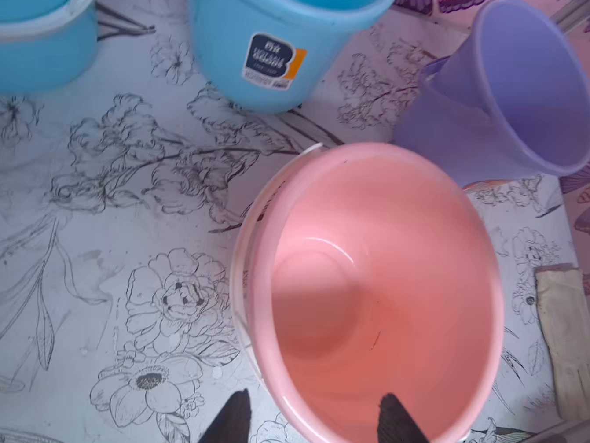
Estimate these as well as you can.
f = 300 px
(1) Does the direction the gripper faces take it within 2 in of the sky-blue bucket at (273, 33)?
1) No
2) Yes
Solution: 1
(2) By how much should the gripper move forward to bring its tips level with the salmon-pink bucket at (367, 299)?
1) 4.9 in
2) 9.3 in
Solution: 2
(3) For this image, determine the depth of the sky-blue bucket at (273, 33).
1) 2.4 in
2) 1.2 in
3) 4.9 in
4) 9.6 in
Solution: 4
(4) How far do the fingertips need to slide left or right to match up with the salmon-pink bucket at (367, 299)?
1) right 2.5 in
2) left 2.5 in
Solution: 1
